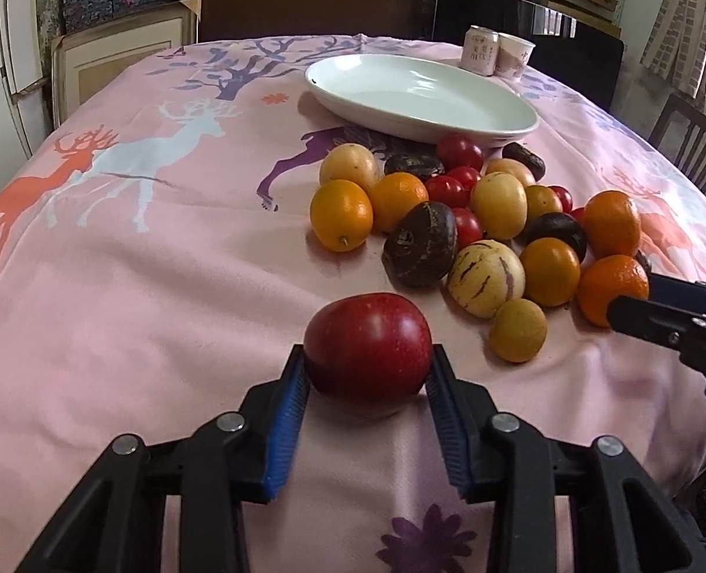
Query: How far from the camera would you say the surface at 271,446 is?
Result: 7.2 centimeters
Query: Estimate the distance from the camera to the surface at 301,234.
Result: 21.0 centimeters
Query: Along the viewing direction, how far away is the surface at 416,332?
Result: 10.4 centimeters
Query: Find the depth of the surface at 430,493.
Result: 9.8 centimeters
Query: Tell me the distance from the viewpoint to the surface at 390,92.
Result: 38.2 centimeters
